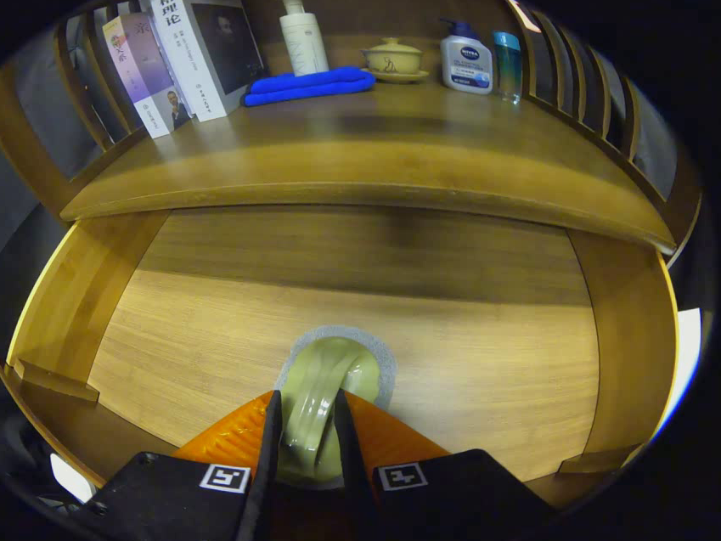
Query: What's the depth of the wooden drawer near <457, 351> in this frame in cm? Answer in a sentence.
Result: The estimated depth of the wooden drawer near <457, 351> from the camera is 18.0 cm.
Query: Farther one, pixel <506, 321> or pixel <353, 472>? Answer in a sentence.
Result: Comparing pixel <506, 321> with pixel <353, 472>, the object at greater depth is pixel <506, 321>.
Query: What depth does the camera see pixel <347, 216> at in cm? Tell me briefly.
Result: The camera is separated from pixel <347, 216> by 26.4 cm.
Query: i need the depth for the folded blue cloth near <309, 85>
Answer in cm. Answer in a sentence.
Result: Measured from the camera, the folded blue cloth near <309, 85> is 21.8 cm away.
Query: I'd like the distance from the camera to pixel <277, 381>. Answer in cm. Tell me briefly.
Result: The range from the camera to pixel <277, 381> is 16.6 cm.
Query: Estimate how far from the lens pixel <130, 109> is. Answer in cm. Tell me briefly.
Result: The camera's distance to pixel <130, 109> comes out to 18.8 cm.
